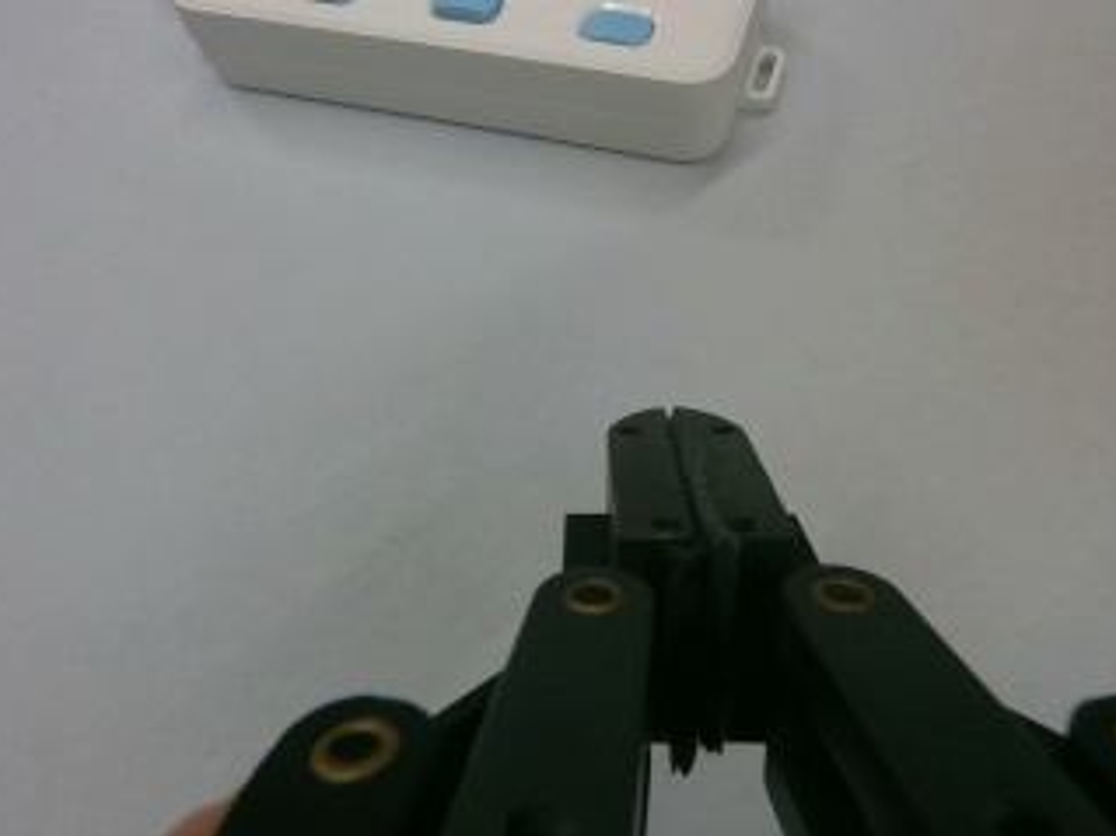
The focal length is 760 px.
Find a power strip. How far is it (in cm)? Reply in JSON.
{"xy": [627, 78], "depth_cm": 19.0}
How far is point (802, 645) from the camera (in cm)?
6.7
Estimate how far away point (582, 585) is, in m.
0.073
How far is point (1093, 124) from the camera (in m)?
0.214
